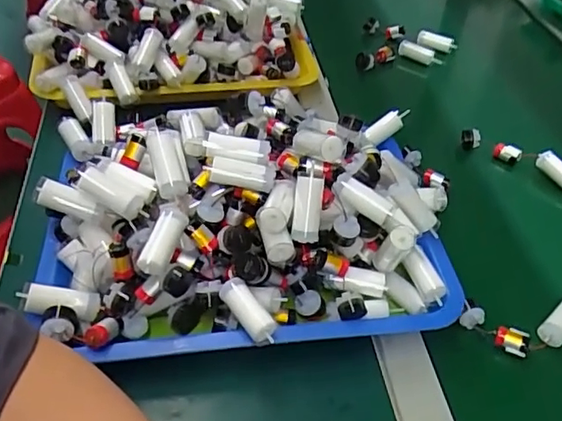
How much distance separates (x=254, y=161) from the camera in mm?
428

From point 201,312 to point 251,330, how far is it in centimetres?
6.3

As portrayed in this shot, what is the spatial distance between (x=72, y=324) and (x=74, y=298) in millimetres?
20

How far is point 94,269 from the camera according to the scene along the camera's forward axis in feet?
1.39

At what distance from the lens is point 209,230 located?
0.42 metres

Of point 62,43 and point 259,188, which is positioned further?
point 62,43

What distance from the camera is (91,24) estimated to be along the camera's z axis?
68.3 centimetres

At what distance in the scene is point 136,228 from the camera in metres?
0.42

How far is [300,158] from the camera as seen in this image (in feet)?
1.42

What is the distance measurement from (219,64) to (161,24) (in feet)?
0.28

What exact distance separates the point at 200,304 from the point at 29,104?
1.21 m

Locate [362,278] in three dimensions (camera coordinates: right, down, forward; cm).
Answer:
(6.6, 5.5, 44.4)

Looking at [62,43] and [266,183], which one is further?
[62,43]

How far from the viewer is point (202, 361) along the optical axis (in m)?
0.40

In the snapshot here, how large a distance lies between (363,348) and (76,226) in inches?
9.88

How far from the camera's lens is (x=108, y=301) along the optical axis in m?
0.42

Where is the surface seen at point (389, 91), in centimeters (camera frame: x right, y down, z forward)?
(16.8, -18.4, 84.6)

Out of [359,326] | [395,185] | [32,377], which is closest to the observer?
[32,377]

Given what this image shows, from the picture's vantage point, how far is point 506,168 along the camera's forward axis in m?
0.64

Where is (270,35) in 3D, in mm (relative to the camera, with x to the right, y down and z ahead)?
(-13, -222, 701)

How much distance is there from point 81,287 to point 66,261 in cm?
3.4

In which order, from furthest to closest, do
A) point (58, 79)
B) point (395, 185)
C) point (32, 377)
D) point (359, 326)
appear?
1. point (58, 79)
2. point (395, 185)
3. point (359, 326)
4. point (32, 377)
